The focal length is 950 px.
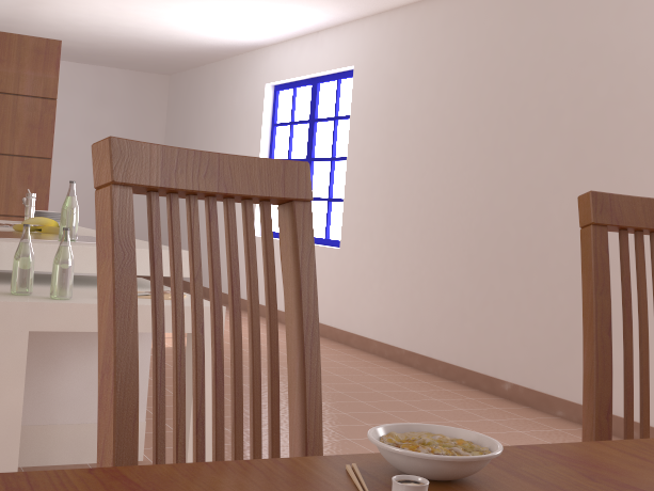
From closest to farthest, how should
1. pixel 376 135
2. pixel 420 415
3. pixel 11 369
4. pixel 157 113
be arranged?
pixel 11 369 < pixel 420 415 < pixel 376 135 < pixel 157 113

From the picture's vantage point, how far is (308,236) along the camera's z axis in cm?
130

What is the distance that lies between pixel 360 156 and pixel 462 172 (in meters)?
1.35

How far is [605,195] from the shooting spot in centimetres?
154

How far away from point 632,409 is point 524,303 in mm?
3925

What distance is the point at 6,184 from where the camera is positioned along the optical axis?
619 cm

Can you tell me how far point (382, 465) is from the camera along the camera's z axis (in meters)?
0.98

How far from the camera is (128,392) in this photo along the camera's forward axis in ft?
3.48

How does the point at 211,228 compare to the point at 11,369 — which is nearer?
the point at 211,228

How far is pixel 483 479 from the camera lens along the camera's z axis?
3.16 ft

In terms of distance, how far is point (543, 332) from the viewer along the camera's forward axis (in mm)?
5244

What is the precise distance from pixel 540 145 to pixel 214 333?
4415mm

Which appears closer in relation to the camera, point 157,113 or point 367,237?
point 367,237

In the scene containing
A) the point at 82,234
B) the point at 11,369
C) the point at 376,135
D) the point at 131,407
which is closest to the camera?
the point at 131,407

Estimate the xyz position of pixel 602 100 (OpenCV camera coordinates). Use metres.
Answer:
(1.43, -0.75, 4.92)

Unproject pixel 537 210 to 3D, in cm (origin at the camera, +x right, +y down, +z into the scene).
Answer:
(118, -20, 534)

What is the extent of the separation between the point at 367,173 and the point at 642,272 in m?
5.52

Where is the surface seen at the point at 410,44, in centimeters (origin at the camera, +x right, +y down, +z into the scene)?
(59, -142, 661)

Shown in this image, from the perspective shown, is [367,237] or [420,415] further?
[367,237]

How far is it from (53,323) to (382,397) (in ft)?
8.61

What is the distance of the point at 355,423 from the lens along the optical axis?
4.54 meters

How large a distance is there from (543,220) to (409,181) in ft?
4.71

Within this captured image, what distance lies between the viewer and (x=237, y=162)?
48.3 inches
